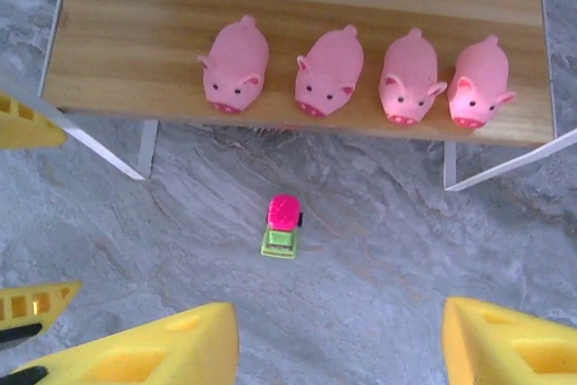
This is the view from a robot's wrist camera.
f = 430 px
How far apart are the jaw tips and the pink-topped green truck at pixel (280, 228) (mm)? 262 mm in a straight line.
